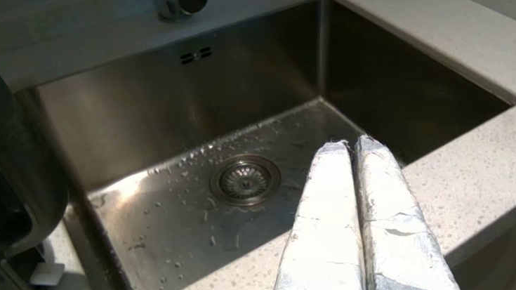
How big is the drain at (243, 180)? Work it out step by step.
True span ≈ 11.0 cm
Opposite edges: (211, 180), (279, 180)
Span in pixels = 279 - 211 = 68 px
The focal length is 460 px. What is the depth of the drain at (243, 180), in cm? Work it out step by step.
Depth = focal length * true span / span in pixels = 460 * 11.0 / 68 = 74.4 cm
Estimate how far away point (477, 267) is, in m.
0.522
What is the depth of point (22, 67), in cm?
57.4
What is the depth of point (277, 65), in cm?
77.8
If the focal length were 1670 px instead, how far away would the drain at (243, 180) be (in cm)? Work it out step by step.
Depth = focal length * true span / span in pixels = 1670 * 11.0 / 68 = 270.1 cm
